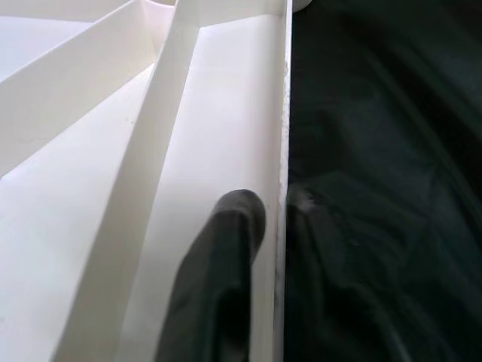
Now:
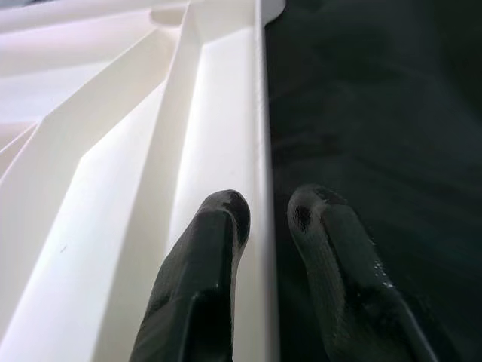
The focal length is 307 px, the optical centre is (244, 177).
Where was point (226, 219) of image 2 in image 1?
on the gripper
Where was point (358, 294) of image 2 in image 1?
on the gripper
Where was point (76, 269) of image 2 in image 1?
out of view
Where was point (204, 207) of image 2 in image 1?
on the gripper
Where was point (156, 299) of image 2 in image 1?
on the gripper
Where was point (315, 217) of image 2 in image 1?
on the gripper
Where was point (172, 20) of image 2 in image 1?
out of view
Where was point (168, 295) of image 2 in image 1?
on the gripper
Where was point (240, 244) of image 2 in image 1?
on the gripper
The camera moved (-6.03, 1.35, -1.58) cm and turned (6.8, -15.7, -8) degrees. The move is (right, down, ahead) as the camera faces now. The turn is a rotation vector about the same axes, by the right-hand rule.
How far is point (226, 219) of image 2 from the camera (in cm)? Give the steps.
In image 1: it moves with the camera, so can't triangulate
Depth: about 7.6 cm
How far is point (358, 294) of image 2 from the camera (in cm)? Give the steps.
In image 1: it moves with the camera, so can't triangulate
Depth: about 5.8 cm
